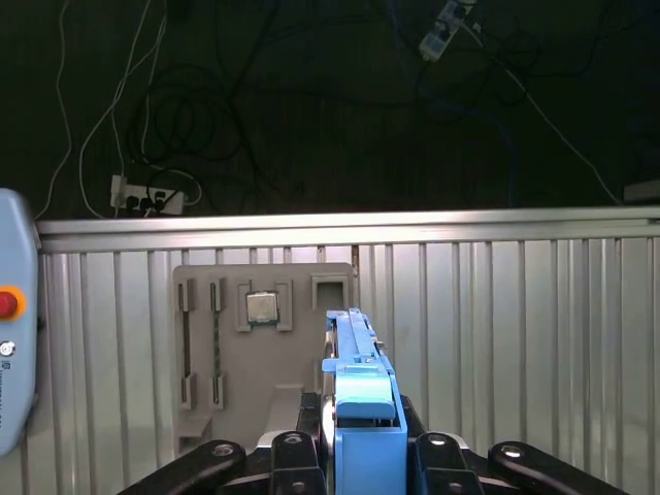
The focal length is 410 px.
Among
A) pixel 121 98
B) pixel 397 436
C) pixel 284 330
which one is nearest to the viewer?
pixel 397 436

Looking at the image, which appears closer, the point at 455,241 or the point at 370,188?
the point at 455,241

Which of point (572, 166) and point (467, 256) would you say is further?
point (572, 166)

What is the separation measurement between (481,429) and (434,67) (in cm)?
116.1

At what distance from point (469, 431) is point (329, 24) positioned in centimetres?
125.1

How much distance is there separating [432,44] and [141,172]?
102.1 cm

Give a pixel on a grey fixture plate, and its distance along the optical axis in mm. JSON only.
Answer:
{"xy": [248, 362], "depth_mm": 469}

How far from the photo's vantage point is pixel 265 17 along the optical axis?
4.221 ft

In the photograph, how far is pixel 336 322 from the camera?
20.6 cm

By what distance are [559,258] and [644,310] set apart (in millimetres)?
126

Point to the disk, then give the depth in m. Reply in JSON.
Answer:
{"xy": [356, 375], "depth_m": 0.130}

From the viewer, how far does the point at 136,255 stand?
0.475 metres

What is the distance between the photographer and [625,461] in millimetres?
497

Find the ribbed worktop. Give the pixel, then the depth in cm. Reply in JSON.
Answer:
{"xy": [516, 330], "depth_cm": 48.9}

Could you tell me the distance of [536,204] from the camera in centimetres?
133.9

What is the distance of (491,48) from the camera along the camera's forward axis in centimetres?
130.8

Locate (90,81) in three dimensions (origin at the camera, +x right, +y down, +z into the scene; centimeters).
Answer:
(-76.7, -54.7, 129.0)

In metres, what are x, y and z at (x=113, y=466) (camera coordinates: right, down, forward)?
(-0.258, 0.255, 0.482)

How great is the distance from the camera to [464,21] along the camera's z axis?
129.9 centimetres

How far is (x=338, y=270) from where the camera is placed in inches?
18.54
